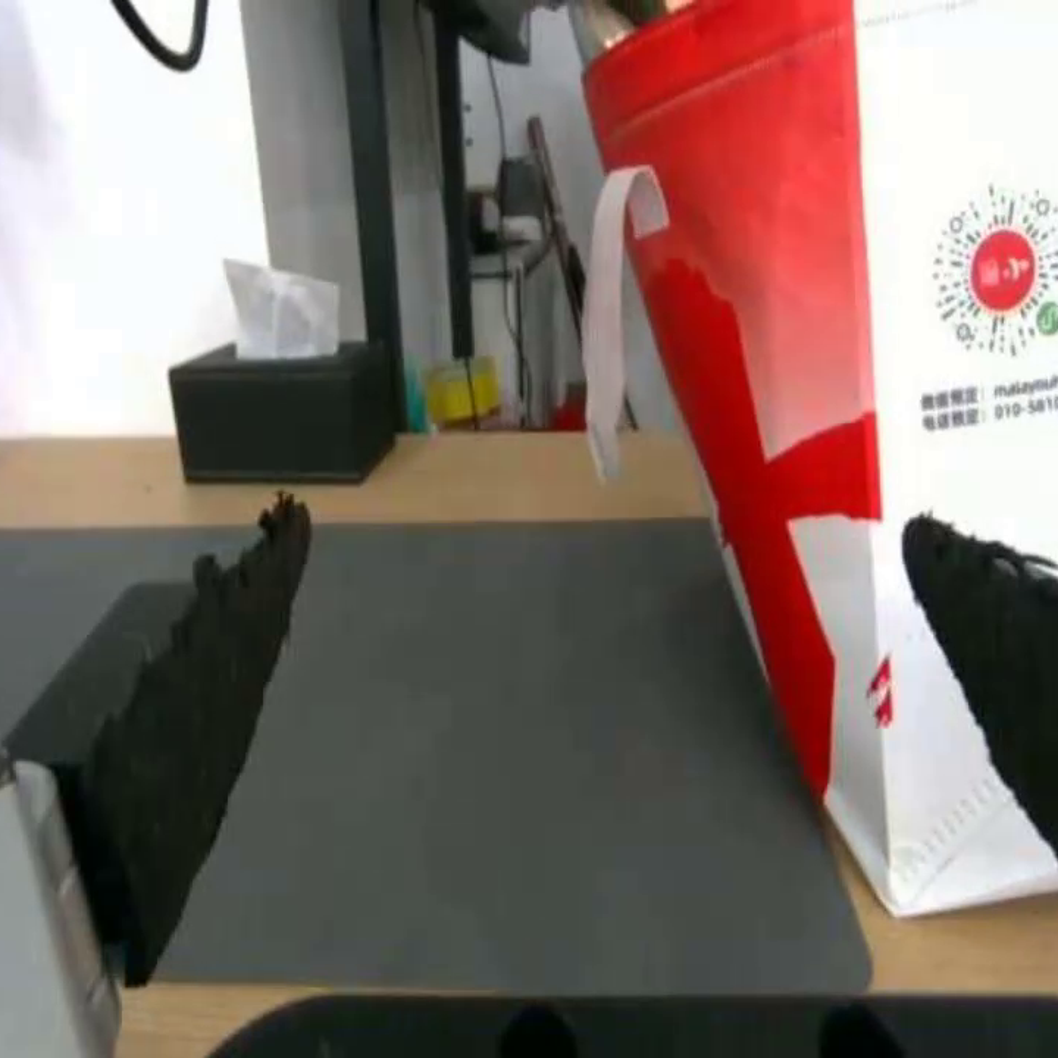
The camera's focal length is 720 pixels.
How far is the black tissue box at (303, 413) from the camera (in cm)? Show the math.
True span ≈ 22.9 cm
Opposite edges: (175, 415), (394, 413)
Span in pixels = √((394 - 175)² + (415 - 413)²) = 219 px
Distance = focal length · true span / span in pixels = 720 · 22.9 / 219 = 75.3 cm
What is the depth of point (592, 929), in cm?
30.4
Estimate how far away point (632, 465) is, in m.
0.740
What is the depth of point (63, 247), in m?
0.892
